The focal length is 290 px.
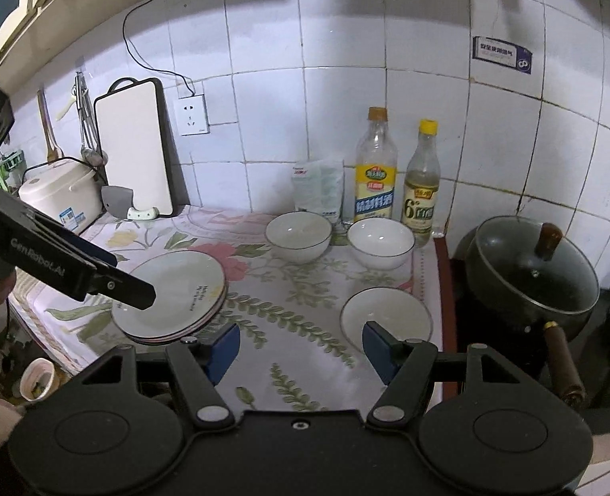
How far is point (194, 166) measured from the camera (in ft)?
2.277

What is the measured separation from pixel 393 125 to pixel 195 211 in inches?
20.66

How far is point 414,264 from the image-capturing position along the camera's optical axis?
533 mm

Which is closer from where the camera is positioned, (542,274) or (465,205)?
(542,274)

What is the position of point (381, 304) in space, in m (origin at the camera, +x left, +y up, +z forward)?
(-0.107, -0.079, 0.400)

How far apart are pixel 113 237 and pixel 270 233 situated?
1.525 ft

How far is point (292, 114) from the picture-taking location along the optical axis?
21.77 inches

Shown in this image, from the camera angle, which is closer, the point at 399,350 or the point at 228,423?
the point at 228,423

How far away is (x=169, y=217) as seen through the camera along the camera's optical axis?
72.9 cm

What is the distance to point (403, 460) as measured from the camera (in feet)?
0.137

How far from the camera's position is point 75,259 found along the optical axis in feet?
0.376

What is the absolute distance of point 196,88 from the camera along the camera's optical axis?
56.4 centimetres

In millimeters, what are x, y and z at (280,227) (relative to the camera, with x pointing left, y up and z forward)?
(46, 40, 567)

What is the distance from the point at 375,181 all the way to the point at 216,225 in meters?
0.381

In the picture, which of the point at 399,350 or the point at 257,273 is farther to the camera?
the point at 257,273

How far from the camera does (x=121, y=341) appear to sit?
411 mm

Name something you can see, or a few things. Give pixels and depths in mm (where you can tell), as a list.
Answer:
- rice cooker [57, 192]: 602 mm
- plastic bag [318, 188]: 595 mm
- cutting board [135, 144]: 656 mm
- black lidded pot [532, 272]
- cleaver [119, 198]: 746 mm

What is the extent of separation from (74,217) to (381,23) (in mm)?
905
